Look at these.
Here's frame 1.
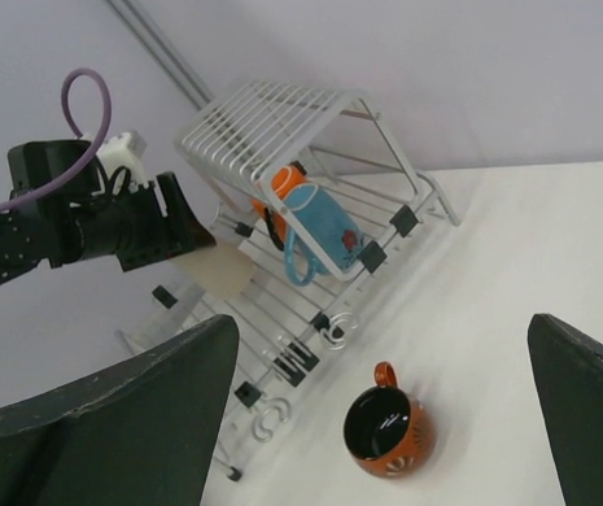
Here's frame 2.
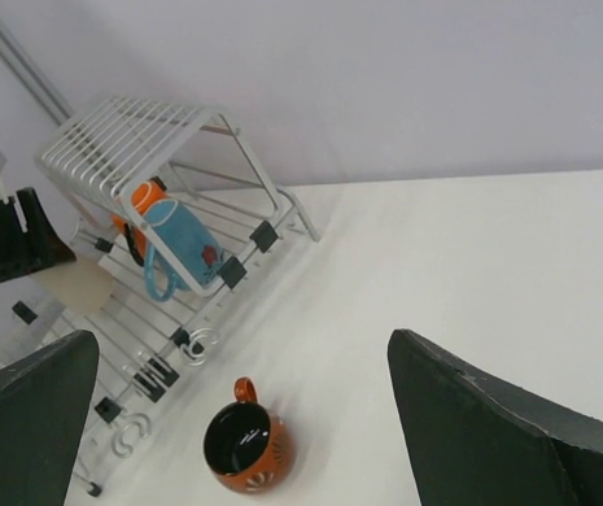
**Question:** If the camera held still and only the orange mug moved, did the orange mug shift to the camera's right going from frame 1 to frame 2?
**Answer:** No

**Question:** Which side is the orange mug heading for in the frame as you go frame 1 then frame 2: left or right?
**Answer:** Left

